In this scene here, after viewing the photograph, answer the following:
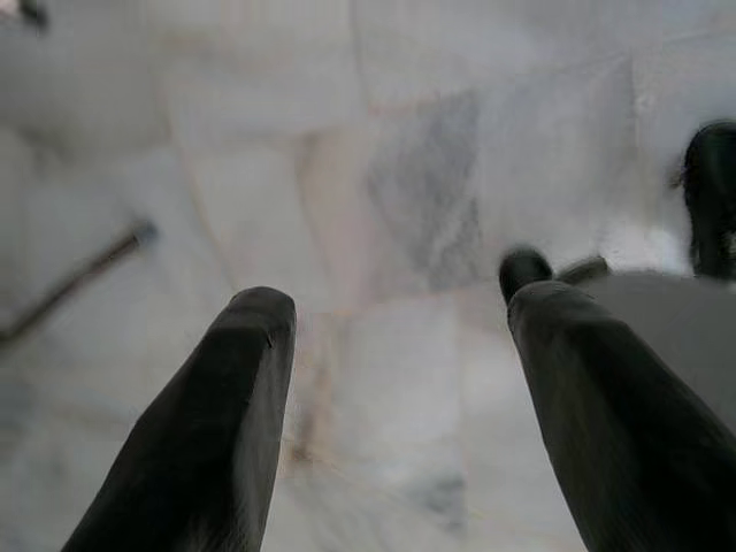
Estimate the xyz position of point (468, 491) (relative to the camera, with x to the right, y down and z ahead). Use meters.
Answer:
(0.146, 0.331, 0.708)

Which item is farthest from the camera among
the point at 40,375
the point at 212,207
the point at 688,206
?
the point at 40,375

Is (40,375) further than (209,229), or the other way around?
(40,375)

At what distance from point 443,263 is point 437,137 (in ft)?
0.545

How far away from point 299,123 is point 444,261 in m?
0.268

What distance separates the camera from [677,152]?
1.847ft

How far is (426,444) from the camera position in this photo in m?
0.700

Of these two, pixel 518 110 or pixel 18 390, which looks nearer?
pixel 518 110

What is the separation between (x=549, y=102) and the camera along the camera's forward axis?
57.5 centimetres

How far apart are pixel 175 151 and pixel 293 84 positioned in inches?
8.00

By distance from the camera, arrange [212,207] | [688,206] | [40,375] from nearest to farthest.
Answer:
[688,206] → [212,207] → [40,375]

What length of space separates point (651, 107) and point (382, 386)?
0.504m

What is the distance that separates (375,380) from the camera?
0.689 metres

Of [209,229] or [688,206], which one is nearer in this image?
[688,206]

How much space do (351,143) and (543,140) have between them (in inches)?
9.64

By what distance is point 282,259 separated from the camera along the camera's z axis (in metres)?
0.669

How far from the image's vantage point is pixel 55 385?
0.842 meters

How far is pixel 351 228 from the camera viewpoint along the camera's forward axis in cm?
64.4

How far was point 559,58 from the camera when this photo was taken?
56.3cm

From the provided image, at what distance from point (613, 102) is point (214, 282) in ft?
1.934

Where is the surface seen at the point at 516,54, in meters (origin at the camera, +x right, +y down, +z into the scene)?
(0.176, -0.269, 0.569)

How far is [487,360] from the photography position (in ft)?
2.148

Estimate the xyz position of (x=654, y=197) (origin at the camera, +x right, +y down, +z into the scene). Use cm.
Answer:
(35.0, -9.6, 57.8)
